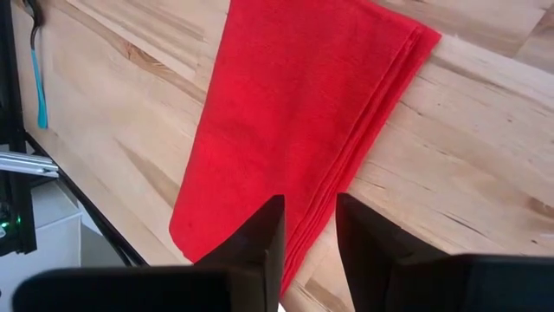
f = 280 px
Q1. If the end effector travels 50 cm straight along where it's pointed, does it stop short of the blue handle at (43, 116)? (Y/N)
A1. N

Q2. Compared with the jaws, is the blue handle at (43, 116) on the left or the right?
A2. left

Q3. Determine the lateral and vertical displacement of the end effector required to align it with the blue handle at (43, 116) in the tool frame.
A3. left by 33.8 cm / down by 2.7 cm

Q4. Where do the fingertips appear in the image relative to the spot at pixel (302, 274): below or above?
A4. above

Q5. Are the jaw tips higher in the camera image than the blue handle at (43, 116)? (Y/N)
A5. N

